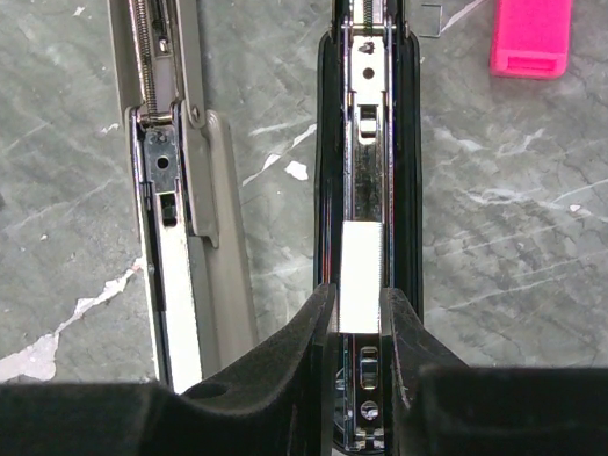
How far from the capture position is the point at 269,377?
8.3 centimetres

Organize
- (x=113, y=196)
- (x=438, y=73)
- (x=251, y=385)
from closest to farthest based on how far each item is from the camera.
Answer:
(x=251, y=385) < (x=438, y=73) < (x=113, y=196)

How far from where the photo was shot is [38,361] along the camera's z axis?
0.690 feet

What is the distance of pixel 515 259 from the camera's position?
0.179 m

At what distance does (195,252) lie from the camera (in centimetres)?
17.7

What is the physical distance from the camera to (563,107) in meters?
0.177

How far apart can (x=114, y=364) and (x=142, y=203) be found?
7.0cm

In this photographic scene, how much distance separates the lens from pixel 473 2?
0.602 feet

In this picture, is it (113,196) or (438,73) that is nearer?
(438,73)

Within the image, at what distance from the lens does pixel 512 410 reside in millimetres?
31

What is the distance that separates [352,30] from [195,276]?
0.096 meters

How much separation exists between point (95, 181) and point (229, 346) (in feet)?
0.269

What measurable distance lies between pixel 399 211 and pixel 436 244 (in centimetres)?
2.5

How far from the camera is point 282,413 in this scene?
62 millimetres

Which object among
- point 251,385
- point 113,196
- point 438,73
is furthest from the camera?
point 113,196

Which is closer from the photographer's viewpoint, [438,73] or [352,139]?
[352,139]

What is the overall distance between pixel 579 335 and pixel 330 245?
3.91 inches

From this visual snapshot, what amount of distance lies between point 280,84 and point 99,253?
95 mm

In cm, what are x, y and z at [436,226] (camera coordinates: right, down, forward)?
(5.0, 0.0, 18.4)

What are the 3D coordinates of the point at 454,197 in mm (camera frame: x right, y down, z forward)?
(56, -11, 183)

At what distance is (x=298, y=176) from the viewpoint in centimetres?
19.4

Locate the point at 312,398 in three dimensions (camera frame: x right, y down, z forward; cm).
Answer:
(0.2, 2.9, 8.6)

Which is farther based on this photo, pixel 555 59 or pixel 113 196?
pixel 113 196
